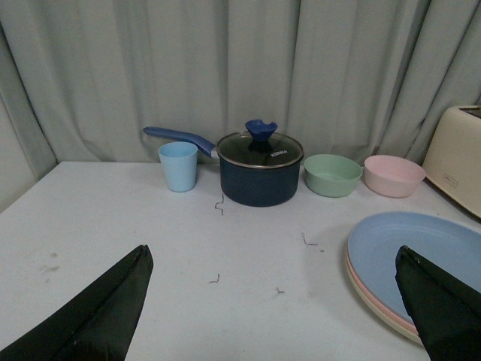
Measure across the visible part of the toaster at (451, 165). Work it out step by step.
Physical span ~ 18.5 cm
Edges: (451, 107), (451, 198)
Apparent span = 198 - 107 = 91 px
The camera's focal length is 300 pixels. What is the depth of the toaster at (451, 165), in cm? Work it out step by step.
Depth = focal length * physical span / apparent span = 300 * 18.5 / 91 = 61.0 cm
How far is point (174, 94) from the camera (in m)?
0.605
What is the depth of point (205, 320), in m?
0.363
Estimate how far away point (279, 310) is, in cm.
37.8
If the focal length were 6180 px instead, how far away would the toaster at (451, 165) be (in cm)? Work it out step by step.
Depth = focal length * physical span / apparent span = 6180 * 18.5 / 91 = 1256.4 cm
